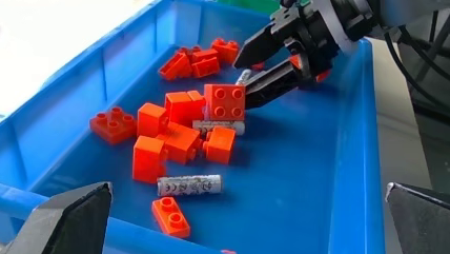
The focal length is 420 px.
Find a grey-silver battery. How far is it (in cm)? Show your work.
Pixel: (193, 184)
Opposite edges: (157, 187), (221, 183)
Size in pixels = sqrt((221 - 157)^2 + (187 - 183)^2) = 64 px
Real size: about 4.4 cm
Distance = focal length * real size / size in pixels = 420 * 4.4 / 64 = 28.9 cm
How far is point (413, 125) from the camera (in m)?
0.43
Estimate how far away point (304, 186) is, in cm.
32.1
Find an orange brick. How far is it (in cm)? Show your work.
Pixel: (224, 98)
Opposite edges: (206, 102), (244, 102)
Size in pixels = 244 - 206 = 38 px
Real size: about 3.2 cm
Distance = focal length * real size / size in pixels = 420 * 3.2 / 38 = 35.4 cm
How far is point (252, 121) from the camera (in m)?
0.38
